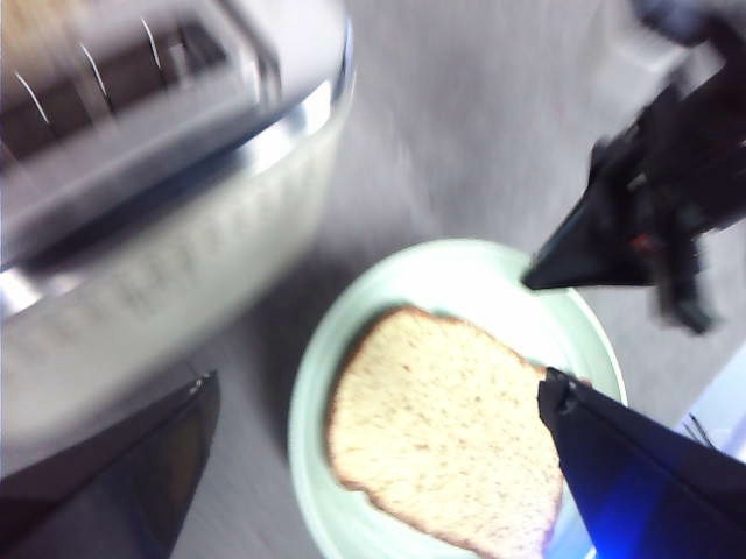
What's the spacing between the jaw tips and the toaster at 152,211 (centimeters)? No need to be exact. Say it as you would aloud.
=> twelve centimetres
